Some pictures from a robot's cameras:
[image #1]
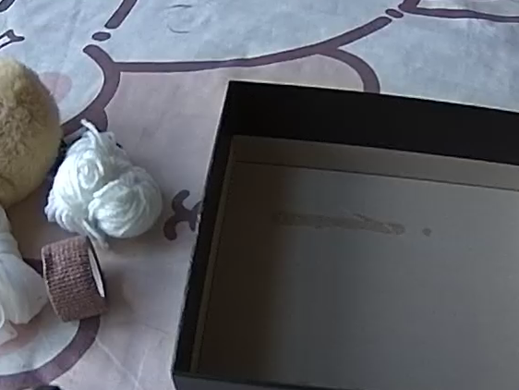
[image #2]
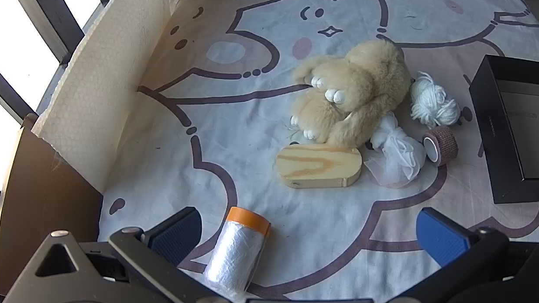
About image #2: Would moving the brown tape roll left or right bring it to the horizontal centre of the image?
left
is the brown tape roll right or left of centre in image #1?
left
